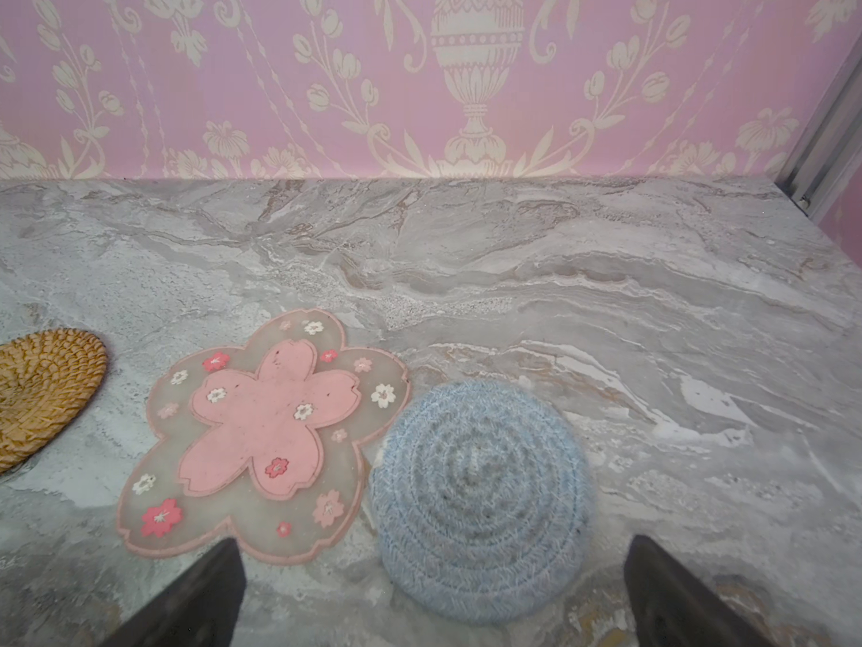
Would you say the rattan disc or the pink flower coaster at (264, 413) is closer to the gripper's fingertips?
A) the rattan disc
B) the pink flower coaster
B
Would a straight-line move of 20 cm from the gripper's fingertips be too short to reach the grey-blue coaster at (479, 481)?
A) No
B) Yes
A
